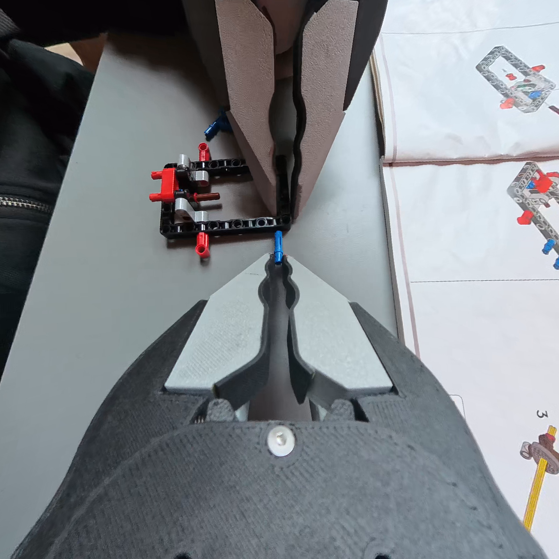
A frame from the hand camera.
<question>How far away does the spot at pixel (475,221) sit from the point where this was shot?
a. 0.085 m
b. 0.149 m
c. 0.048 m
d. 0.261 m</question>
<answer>b.</answer>
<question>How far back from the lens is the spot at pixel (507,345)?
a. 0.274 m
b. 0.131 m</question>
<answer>b.</answer>
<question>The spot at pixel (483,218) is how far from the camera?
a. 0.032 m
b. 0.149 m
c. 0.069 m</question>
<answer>b.</answer>
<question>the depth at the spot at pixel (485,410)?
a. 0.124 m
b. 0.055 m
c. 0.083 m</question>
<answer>a.</answer>
